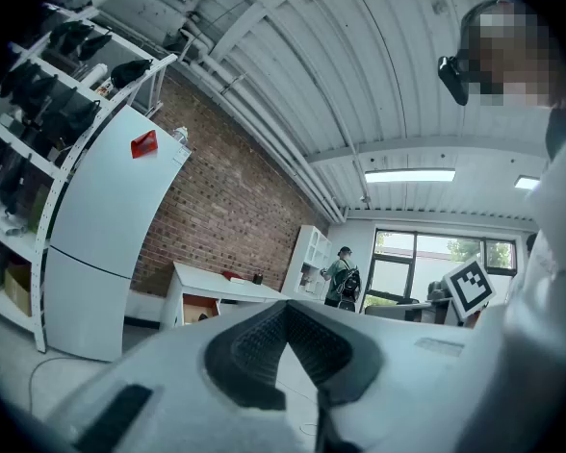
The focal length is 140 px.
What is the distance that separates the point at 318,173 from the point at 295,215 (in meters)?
0.91

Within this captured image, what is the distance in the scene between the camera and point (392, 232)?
3002 mm

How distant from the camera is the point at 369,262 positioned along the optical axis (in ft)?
9.26

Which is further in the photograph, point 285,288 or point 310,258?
point 310,258

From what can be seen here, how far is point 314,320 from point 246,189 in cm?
189.0

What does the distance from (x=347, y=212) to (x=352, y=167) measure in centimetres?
137.3

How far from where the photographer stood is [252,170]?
6.121 ft

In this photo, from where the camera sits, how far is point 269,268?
2.20 m

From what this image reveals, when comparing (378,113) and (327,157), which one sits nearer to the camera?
(378,113)

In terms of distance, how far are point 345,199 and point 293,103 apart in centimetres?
229.7

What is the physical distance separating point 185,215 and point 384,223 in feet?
12.14

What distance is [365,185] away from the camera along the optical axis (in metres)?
2.22

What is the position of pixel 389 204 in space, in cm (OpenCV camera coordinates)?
(229.4, -48.4, 270.3)

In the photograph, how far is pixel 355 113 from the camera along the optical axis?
4.492 feet

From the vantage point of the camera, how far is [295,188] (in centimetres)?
256.1

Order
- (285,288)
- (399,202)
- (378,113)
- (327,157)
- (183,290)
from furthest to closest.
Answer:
(399,202) > (285,288) > (327,157) > (378,113) > (183,290)

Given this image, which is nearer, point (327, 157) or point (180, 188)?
point (180, 188)

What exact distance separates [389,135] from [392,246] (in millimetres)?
2510

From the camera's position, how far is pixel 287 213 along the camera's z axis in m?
2.44

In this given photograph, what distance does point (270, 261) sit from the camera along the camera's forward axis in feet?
7.24

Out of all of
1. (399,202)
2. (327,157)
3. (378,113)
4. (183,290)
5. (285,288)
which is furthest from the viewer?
(399,202)

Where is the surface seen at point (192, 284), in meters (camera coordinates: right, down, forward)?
(-0.644, 0.408, 0.887)

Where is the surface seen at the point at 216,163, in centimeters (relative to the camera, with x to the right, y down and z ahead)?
(-75.7, -72.3, 148.5)
